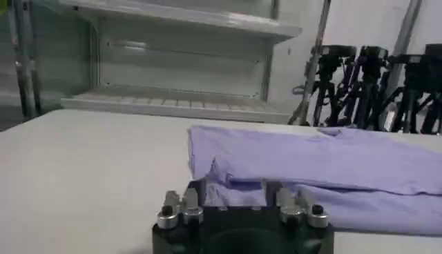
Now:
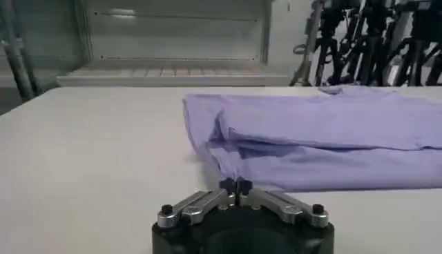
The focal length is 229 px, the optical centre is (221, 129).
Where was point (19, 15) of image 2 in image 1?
[38, 41]
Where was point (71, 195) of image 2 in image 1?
out of view
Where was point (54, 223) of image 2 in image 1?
out of view
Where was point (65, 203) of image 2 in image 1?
out of view
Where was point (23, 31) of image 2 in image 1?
[36, 54]
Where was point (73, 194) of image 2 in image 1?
out of view
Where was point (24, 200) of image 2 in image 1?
out of view
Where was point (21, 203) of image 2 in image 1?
out of view
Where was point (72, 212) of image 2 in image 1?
out of view
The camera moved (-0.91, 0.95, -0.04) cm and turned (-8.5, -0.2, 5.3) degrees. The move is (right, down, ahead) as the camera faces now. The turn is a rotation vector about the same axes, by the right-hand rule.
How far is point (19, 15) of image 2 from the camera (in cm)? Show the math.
Same point in image 1: (38, 41)
Lens distortion: small
Corrected for the turn = (38, 41) rotated by (8.5, 0.2, -5.3) degrees = (18, 19)
Disparity in y = 19 - 15 = 4 px, too small to triangulate
Depth ≈ 66.7 cm
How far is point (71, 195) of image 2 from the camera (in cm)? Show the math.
Same point in image 1: out of view, so can't triangulate
Depth ≈ 17.9 cm
